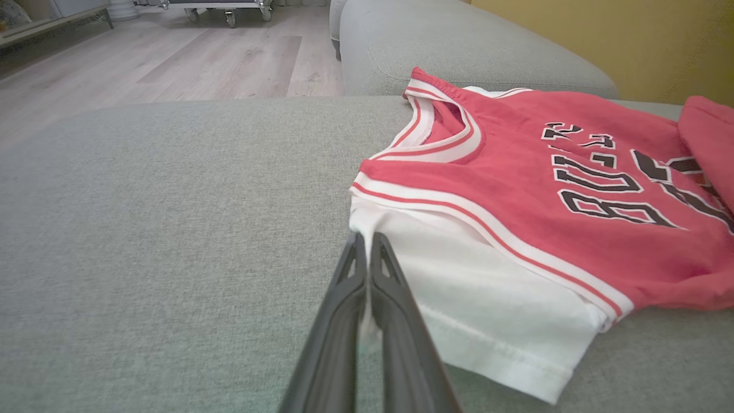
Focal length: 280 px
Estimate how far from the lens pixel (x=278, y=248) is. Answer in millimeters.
Its depth is about 164 millimeters.
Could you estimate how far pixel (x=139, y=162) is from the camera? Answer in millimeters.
Depth: 227 millimeters.
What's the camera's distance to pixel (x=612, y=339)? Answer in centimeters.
The depth is 13.7 centimeters.
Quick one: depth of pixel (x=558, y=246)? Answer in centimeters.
Somewhere near 16.0 centimeters.
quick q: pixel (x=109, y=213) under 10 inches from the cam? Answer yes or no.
Yes.
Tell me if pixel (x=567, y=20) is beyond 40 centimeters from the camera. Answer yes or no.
Yes.
